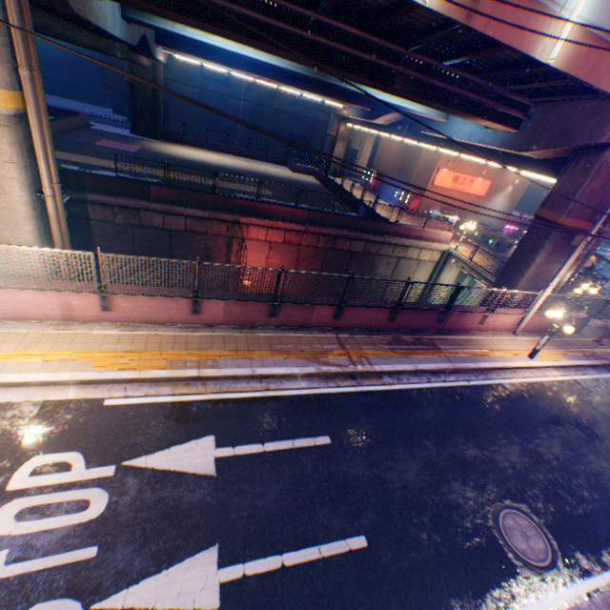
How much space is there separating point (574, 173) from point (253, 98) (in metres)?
43.5

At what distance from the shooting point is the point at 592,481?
8227 mm

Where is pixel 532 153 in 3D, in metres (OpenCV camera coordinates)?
(10.64, -7.07, 14.27)

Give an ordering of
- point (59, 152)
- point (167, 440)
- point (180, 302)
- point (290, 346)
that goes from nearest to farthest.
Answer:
point (167, 440) → point (180, 302) → point (290, 346) → point (59, 152)

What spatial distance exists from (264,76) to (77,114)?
19244 millimetres

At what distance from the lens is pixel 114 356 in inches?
304

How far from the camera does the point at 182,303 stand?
8.94 metres

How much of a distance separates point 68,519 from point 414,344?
10451 millimetres

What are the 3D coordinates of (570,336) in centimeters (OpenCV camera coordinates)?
(1334, 160, 1533)

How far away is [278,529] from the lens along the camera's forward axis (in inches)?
220

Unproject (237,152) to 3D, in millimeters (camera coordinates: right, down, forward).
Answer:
(-7973, -18150, 36188)

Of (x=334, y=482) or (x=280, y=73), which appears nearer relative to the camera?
(x=334, y=482)

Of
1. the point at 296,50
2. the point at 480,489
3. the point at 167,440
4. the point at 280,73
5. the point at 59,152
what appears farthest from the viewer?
the point at 280,73

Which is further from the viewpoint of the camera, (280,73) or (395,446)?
(280,73)

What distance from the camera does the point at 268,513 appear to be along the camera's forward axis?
577cm

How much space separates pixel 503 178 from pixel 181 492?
38115 mm

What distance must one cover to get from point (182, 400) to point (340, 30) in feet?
42.4

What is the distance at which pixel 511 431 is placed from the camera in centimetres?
911

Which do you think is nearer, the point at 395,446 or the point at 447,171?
the point at 395,446

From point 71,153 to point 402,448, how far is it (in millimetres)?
27009

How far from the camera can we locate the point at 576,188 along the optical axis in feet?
41.8

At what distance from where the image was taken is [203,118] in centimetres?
4225

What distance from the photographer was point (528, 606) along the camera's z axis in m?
5.50
